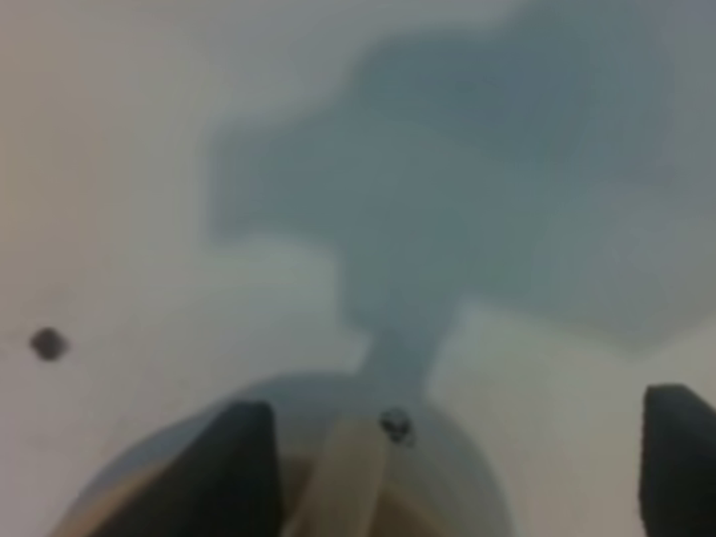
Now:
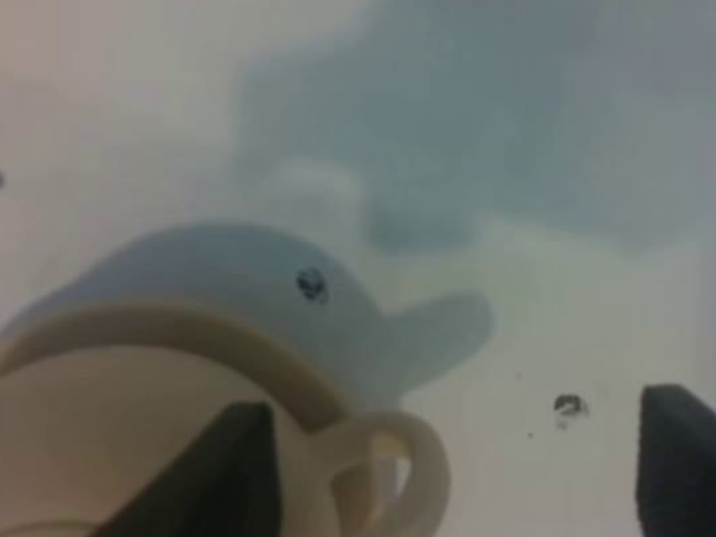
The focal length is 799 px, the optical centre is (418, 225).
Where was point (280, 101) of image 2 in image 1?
[350, 233]
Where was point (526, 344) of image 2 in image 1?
hidden
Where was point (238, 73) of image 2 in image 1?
[305, 209]
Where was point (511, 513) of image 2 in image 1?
out of view
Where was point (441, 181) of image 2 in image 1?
[529, 300]
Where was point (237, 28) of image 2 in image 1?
[300, 163]
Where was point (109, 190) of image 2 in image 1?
[182, 345]
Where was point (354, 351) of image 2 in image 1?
[454, 496]
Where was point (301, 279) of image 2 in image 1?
[385, 421]
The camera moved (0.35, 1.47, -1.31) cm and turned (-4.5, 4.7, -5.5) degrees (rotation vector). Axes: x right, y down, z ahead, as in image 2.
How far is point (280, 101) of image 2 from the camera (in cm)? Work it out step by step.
In image 1: (350, 233)
Lens distortion: small
Without the rotation = (350, 233) rotated by (4.5, -4.7, 5.5) degrees = (286, 160)
Disparity in y = 160 - 101 = 59 px
Pixels from centre = 160 - 225 = -65 px
Depth = (focal length · move down - pixels from centre · move ahead) / disparity = (799 · 1.47 - (-65) · (-1.31)) / 59 = (1174.53 - 85.15) / 59 = 1089.38 / 59 = 18.5 cm
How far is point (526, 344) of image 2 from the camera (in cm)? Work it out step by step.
In image 1: hidden, so can't triangulate
Depth by eye ≈ 19.9 cm
